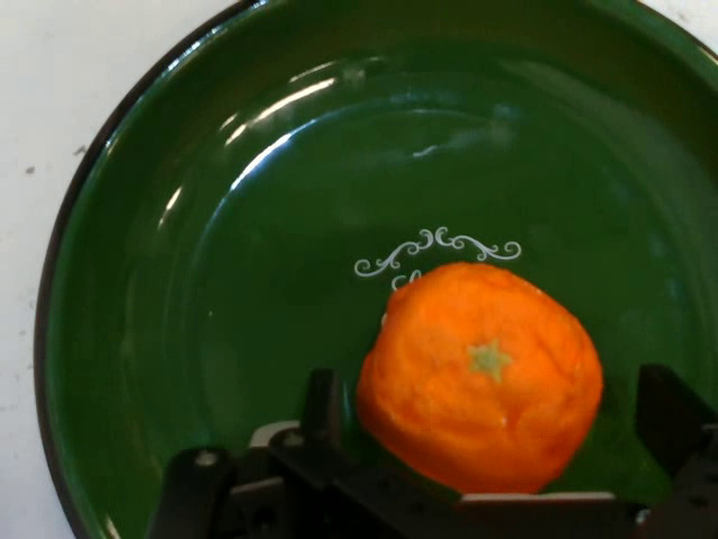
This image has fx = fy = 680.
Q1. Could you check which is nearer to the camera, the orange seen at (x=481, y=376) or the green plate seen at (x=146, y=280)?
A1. the orange

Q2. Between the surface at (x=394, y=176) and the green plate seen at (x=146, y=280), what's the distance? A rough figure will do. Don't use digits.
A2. nine centimetres

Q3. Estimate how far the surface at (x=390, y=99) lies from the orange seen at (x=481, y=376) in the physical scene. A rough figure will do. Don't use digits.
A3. eleven centimetres

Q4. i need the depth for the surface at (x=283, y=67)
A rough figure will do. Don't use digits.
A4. twenty-two centimetres

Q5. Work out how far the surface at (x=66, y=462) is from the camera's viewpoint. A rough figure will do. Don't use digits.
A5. eighteen centimetres

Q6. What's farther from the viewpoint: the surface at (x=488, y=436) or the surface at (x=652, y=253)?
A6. the surface at (x=652, y=253)

